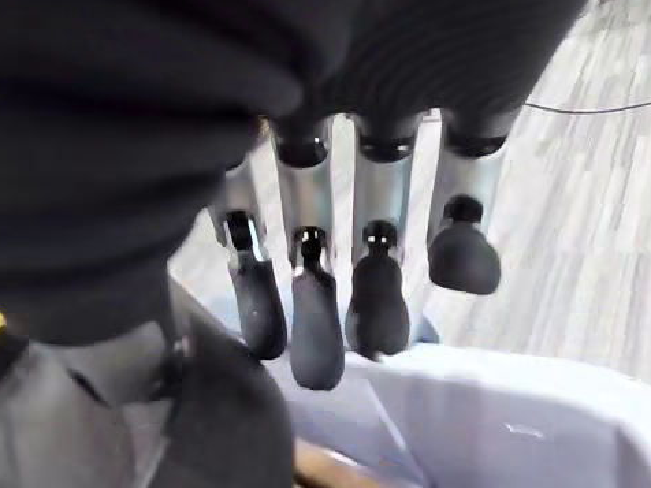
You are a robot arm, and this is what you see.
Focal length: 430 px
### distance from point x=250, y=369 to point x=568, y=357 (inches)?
26 in

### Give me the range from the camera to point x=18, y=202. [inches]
2 in

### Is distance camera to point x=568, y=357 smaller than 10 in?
no

